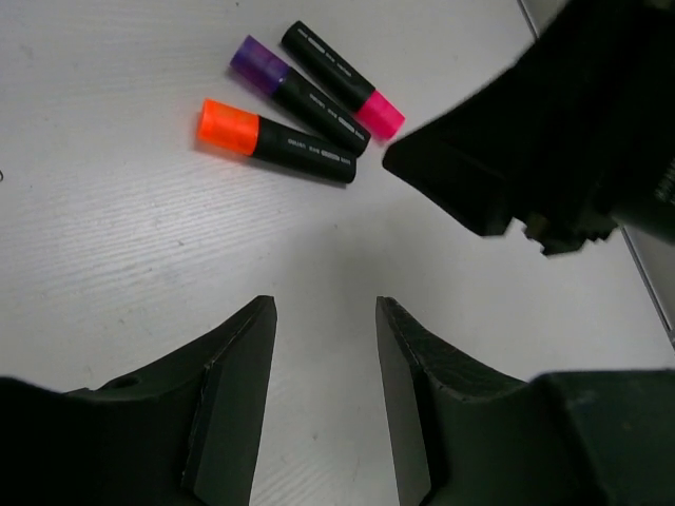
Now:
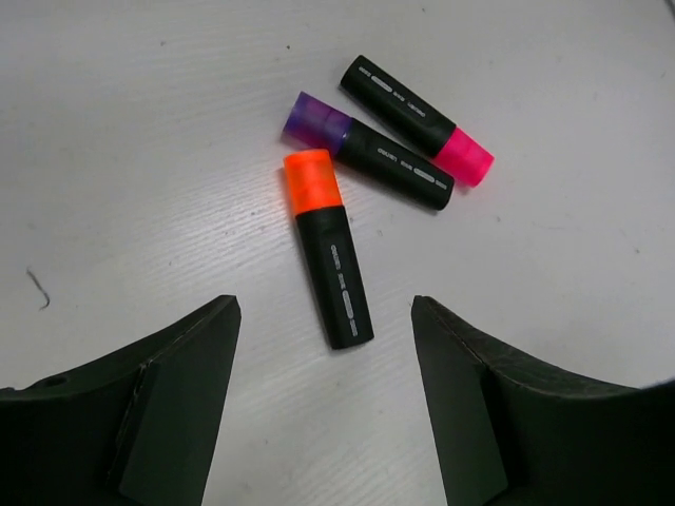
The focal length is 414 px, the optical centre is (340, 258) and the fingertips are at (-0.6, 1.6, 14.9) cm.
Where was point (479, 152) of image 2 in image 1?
[393, 112]
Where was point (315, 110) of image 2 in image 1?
[259, 52]
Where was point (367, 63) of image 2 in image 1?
[305, 28]
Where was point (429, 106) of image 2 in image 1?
[354, 70]
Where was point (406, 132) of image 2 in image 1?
[334, 87]
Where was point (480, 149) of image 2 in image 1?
[394, 109]
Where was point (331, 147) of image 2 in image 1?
[270, 85]
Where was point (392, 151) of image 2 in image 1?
[321, 99]
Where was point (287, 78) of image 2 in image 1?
[234, 27]
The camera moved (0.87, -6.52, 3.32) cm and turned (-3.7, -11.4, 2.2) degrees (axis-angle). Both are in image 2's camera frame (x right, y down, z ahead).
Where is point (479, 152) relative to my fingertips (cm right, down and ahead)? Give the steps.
In image 1: (393, 112)
Lens distortion: small
Without the rotation = (393, 112) rotated by (3.7, 11.4, -2.2) degrees = (476, 70)
Disparity in y = 70 − 152 = -82 px
Pixels from centre = 70 − 258 = -188 px
Depth = (focal length × move down − pixels from centre × move ahead) ÷ disparity = (414 × (-6.52) − (-188) × 3.32) ÷ (-82) = (-2699.28 − (-624.16)) ÷ (-82) = -2075.12 ÷ (-82) = 25.3 cm
Right of the camera = (x − centre x) × depth ÷ focal length = (479 − 340) × 25.3 ÷ 414 = 8.5 cm
Down from the camera = (y − centre y) × depth ÷ focal length = (152 − 258) × 25.3 ÷ 414 = -6.5 cm
From the fingertips = (right, down, depth) − fingertips = (8.5, -6.5, 25.3) − (-0.6, 1.6, 14.9) = (9.1, -8.1, 10.4) cm
Between the fingers? no
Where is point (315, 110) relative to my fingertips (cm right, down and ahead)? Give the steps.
In image 1: (259, 52)
Lens distortion: small
Without the rotation = (259, 52) rotated by (3.7, 11.4, -2.2) degrees = (333, 24)
Disparity in y = 24 − 110 = -86 px
Pixels from centre = 24 − 258 = -234 px
Depth = (focal length × move down − pixels from centre × move ahead) ÷ disparity = (414 × (-6.52) − (-234) × 3.32) ÷ (-86) = (-2699.28 − (-776.88)) ÷ (-86) = -1922.4 ÷ (-86) = 22.4 cm
Right of the camera = (x − centre x) × depth ÷ focal length = (315 − 340) × 22.4 ÷ 414 = -1.4 cm
Down from the camera = (y − centre y) × depth ÷ focal length = (110 − 258) × 22.4 ÷ 414 = -8.0 cm
From the fingertips = (right, down, depth) − fingertips = (-1.4, -8.0, 22.4) − (-0.6, 1.6, 14.9) = (-0.8, -9.6, 7.5) cm
Between the fingers? no
